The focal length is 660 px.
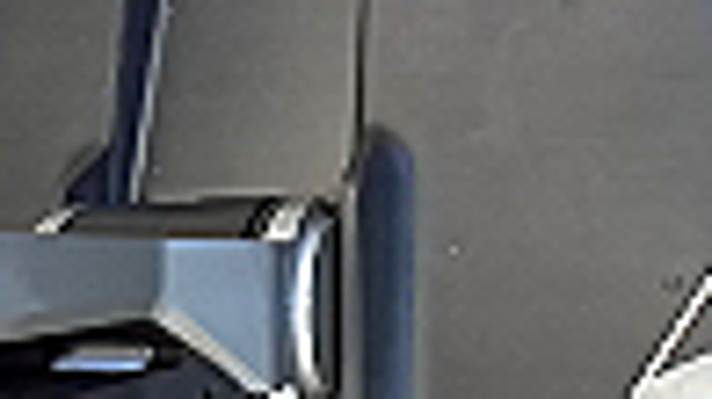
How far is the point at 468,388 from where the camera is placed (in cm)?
36.4

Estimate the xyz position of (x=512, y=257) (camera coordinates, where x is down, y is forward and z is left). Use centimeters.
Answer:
(3.4, 37.5, -9.0)

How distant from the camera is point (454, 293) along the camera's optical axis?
1.239 feet

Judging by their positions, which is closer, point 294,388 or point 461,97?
point 294,388

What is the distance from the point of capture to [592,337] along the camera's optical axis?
1.165 feet

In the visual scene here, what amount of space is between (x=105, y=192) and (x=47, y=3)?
0.163 metres

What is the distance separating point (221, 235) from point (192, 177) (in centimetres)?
16.2

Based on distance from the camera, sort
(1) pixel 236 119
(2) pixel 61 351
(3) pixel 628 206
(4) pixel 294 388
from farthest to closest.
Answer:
(1) pixel 236 119, (3) pixel 628 206, (4) pixel 294 388, (2) pixel 61 351

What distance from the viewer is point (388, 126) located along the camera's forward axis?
414 mm

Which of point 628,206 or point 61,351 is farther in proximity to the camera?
point 628,206

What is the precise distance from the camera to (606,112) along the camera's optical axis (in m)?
0.383

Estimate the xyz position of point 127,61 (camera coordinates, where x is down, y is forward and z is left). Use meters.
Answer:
(-0.103, 0.506, 0.171)

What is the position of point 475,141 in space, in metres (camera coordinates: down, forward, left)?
(-0.035, 0.397, -0.072)

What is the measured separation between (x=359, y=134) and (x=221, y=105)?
12.7cm

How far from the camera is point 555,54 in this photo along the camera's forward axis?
1.303 ft

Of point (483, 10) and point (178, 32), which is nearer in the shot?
point (483, 10)

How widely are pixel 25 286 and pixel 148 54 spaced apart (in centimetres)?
35.5

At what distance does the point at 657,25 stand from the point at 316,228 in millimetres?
230

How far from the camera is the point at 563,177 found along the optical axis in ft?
1.248

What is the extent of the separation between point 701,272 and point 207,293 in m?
0.259

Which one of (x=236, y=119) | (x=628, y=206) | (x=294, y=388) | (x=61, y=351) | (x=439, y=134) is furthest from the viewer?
(x=236, y=119)

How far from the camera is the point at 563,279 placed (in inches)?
14.42

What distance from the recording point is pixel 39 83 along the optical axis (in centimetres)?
51.4
